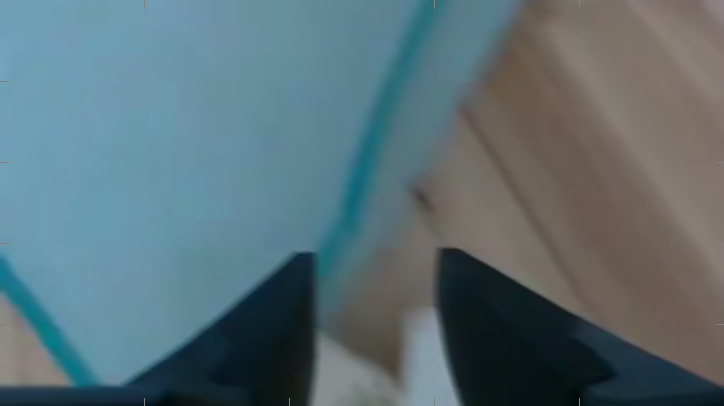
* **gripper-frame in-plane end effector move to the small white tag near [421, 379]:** right by 0.017m, down by 0.049m
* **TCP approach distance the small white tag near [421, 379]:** 0.029m
